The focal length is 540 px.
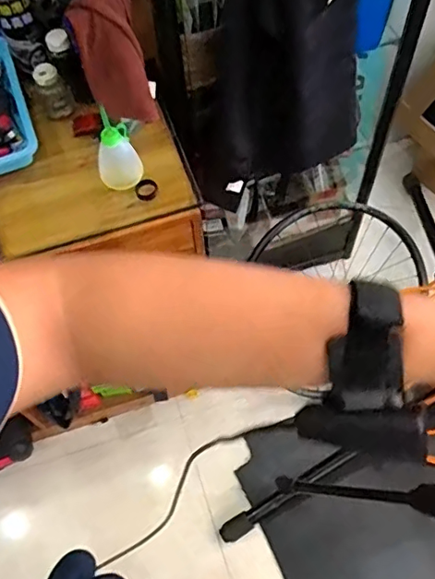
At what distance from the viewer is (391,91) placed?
123.6 cm

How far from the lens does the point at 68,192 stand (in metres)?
0.91

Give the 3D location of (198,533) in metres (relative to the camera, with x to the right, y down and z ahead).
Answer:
(-0.050, 0.623, 1.354)

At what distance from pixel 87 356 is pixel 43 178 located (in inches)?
28.57

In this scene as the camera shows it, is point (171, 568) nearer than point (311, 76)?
No

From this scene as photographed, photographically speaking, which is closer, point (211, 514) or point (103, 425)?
point (211, 514)

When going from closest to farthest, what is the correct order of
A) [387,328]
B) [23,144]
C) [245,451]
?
[387,328], [23,144], [245,451]

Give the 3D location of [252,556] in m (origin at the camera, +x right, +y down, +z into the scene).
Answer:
(0.086, 0.663, 1.317)

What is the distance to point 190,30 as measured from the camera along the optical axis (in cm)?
96.0

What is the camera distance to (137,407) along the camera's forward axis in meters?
1.53

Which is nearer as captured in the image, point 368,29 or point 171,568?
point 368,29

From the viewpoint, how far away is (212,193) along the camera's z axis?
119.9cm

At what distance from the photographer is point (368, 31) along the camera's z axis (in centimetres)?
102.6

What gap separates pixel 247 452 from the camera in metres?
1.43

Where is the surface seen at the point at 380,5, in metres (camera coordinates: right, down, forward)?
(0.296, -0.518, 0.996)

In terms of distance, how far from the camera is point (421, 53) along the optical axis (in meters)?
1.75

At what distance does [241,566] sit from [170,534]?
19.4 cm

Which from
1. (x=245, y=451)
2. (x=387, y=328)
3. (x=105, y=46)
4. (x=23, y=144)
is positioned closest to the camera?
(x=387, y=328)

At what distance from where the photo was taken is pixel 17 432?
1.26 meters

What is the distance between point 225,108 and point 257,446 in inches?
33.42

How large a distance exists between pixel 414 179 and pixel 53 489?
5.151 feet

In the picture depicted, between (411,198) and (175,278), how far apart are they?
181.9cm

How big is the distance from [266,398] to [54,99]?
1.00m
